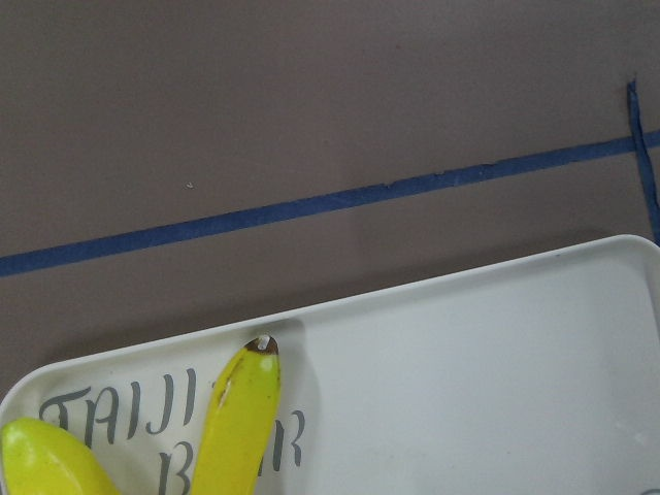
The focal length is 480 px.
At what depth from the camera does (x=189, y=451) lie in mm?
251

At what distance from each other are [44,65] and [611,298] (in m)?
0.346

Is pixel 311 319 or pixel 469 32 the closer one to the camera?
pixel 311 319

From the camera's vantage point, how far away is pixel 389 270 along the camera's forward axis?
0.273 m

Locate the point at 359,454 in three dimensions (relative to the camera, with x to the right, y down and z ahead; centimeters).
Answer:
(1.6, 11.2, 26.4)

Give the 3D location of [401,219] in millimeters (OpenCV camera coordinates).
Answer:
(41, -18, 275)

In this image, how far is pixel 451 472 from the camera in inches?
10.65

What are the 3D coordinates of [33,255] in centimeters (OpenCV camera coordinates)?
(-15.3, 0.3, 24.6)

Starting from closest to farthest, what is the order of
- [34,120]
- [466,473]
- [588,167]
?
[34,120]
[466,473]
[588,167]

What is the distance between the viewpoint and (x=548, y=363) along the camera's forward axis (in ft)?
0.926

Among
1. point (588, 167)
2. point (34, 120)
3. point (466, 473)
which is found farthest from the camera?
point (588, 167)

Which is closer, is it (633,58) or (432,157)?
(432,157)

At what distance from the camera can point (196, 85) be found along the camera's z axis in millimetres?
262

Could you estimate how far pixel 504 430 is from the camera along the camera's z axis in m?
0.276

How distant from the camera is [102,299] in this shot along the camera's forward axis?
0.819 feet

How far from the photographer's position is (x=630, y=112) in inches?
11.81

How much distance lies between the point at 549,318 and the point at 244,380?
0.589 ft

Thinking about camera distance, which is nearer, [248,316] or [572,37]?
[248,316]

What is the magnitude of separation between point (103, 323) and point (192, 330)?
4.5cm

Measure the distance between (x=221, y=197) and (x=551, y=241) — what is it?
195 millimetres

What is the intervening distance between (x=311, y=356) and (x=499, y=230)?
0.433ft

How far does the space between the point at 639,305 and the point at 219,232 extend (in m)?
0.255

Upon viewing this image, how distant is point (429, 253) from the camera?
27.6 centimetres
